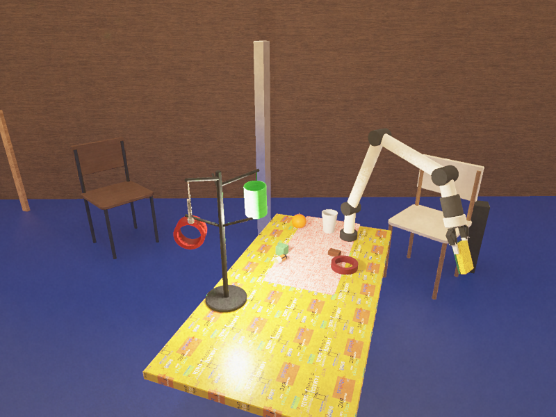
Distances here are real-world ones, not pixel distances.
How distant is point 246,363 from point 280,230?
82.4 centimetres

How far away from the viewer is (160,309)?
8.410 ft

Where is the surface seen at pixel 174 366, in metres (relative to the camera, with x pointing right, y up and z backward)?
(-0.288, -0.441, -1.096)

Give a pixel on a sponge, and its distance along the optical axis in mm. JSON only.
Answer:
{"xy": [463, 258], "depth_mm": 1295}

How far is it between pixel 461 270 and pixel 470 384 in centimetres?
107.4

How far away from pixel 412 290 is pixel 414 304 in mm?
167

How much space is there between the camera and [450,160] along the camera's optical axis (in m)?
2.706

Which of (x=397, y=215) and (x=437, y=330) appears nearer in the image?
(x=437, y=330)

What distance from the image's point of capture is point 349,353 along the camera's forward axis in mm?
1142

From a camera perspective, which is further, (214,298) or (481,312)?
(481,312)

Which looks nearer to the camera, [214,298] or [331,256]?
[214,298]

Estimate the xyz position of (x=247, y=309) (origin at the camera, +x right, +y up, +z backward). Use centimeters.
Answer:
(-10.2, -34.0, -132.2)

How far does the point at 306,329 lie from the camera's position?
48.52 inches

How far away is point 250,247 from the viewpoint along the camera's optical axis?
1.710 meters

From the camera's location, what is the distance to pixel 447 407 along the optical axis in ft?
6.212

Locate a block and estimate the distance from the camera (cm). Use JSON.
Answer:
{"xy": [281, 249], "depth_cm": 162.2}

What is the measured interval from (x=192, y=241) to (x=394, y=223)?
1760 millimetres

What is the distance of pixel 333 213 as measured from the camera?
6.026 ft

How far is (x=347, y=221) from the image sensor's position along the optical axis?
5.677 feet
